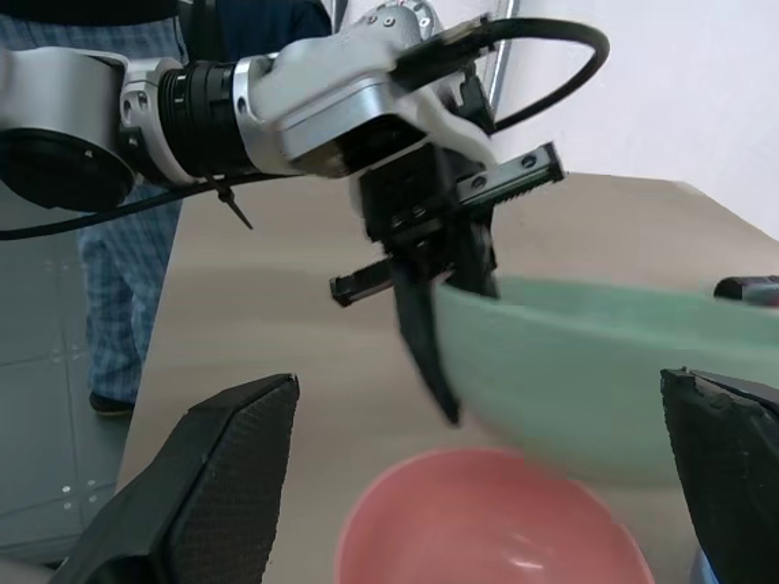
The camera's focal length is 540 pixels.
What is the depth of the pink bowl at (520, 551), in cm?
25.4
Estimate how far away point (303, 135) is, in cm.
21.7
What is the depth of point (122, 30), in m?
0.723
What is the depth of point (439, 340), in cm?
20.5
